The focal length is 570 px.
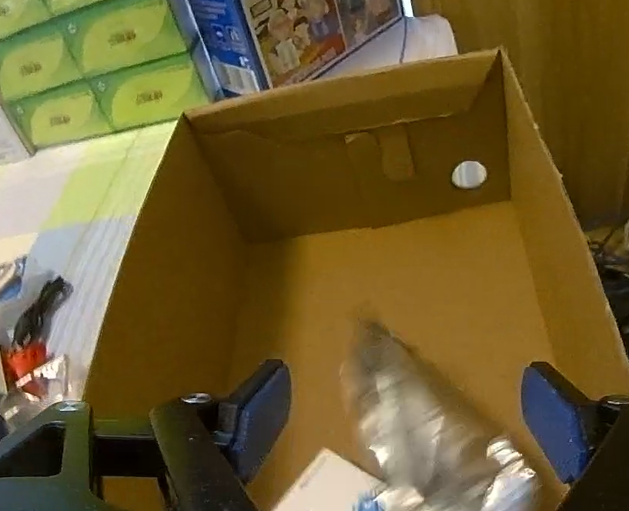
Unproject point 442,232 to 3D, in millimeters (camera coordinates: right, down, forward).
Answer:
(91, -16, 407)

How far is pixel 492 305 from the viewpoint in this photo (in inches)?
14.01

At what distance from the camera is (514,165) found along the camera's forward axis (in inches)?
14.11

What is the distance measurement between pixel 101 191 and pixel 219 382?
0.30 m

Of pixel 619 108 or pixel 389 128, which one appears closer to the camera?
pixel 389 128

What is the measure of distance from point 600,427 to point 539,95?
717 millimetres

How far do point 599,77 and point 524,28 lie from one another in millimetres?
137

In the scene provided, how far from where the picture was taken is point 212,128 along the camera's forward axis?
370 mm

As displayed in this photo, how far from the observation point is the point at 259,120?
363 mm

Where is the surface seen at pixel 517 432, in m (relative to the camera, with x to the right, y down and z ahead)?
(0.110, 0.100, 0.296)

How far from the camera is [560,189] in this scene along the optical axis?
22.9cm

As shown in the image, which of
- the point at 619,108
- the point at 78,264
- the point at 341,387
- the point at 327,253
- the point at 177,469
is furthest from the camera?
the point at 619,108

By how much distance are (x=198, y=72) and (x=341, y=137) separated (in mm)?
271

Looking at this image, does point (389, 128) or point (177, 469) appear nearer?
point (177, 469)

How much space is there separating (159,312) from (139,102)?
1.220ft

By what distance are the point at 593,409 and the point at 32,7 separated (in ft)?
2.02

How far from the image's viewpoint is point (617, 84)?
0.69 metres

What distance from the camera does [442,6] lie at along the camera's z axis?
630mm

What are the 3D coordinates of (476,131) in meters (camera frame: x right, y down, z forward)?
(0.105, -0.082, 0.362)

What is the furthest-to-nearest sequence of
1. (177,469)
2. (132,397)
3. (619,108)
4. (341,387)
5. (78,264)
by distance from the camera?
(619,108) → (78,264) → (341,387) → (132,397) → (177,469)

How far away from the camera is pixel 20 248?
0.55m

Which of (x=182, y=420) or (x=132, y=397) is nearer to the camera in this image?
(x=182, y=420)

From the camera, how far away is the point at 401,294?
38.4 centimetres
